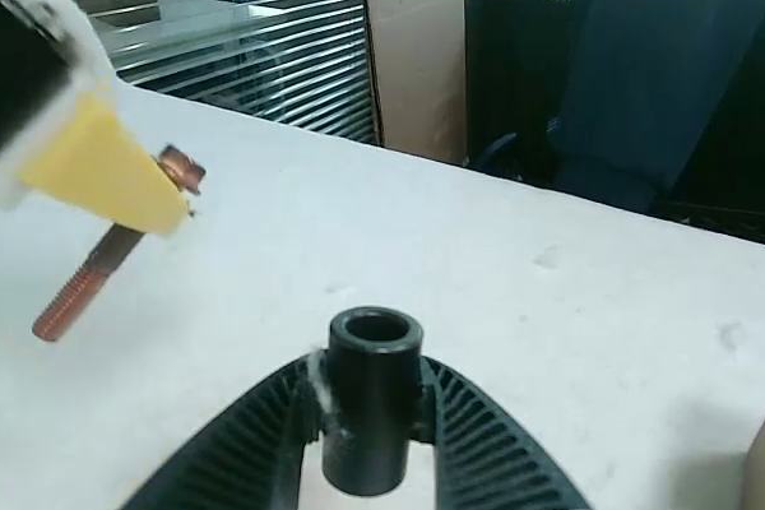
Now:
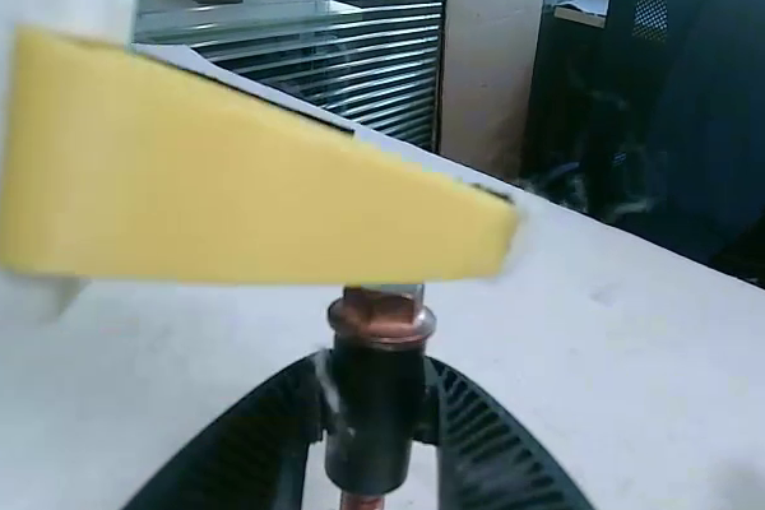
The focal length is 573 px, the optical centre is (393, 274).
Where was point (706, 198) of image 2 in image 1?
[635, 149]
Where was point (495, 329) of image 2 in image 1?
[443, 308]
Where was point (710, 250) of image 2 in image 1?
[647, 199]
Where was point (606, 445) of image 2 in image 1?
[560, 402]
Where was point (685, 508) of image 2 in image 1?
[640, 450]
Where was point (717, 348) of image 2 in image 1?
[658, 292]
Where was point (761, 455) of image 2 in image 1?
[709, 388]
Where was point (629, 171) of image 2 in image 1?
[559, 134]
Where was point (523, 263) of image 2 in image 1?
[466, 239]
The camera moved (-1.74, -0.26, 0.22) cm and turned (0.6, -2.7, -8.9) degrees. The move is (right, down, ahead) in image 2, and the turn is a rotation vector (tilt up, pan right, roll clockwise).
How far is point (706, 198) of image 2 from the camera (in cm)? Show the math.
Match in image 1: (635, 149)
Lens distortion: small
Without the rotation = (635, 149) rotated by (-0.6, 2.7, 8.9) degrees = (683, 194)
Parallax in x = 683 - 706 = -23 px
Pixels from centre = 683 - 393 = 290 px
Depth = (focal length * move right - pixels from centre * move ahead) / parallax = (573 * (-1.74) - 290 * 0.22) / (-23) = (-997.02 - 63.8) / (-23) = -1060.82 / (-23) = 46.1 cm
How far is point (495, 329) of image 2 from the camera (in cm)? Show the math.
Match in image 1: (443, 308)
Lens distortion: small
Without the rotation = (443, 308) rotated by (-0.6, 2.7, 8.9) degrees = (464, 324)
Parallax in x = 464 - 495 = -31 px
Pixels from centre = 464 - 393 = 71 px
Depth = (focal length * move right - pixels from centre * move ahead) / parallax = (573 * (-1.74) - 71 * 0.22) / (-31) = (-997.02 - 15.62) / (-31) = -1012.64 / (-31) = 32.7 cm
